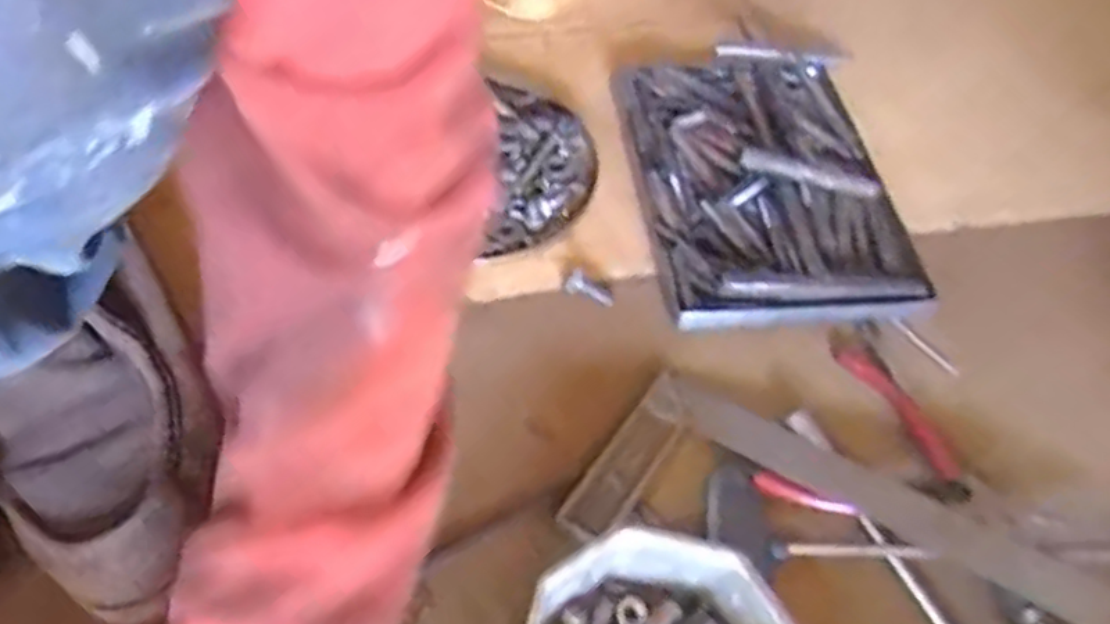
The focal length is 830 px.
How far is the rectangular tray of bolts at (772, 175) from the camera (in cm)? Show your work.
Opposite edges: (613, 79), (934, 299)
True span: about 27.4 cm
Apparent span = sqrt((934 - 613)^2 + (299 - 79)^2) = 389 px
Depth = focal length * true span / apparent span = 830 * 27.4 / 389 = 58.5 cm
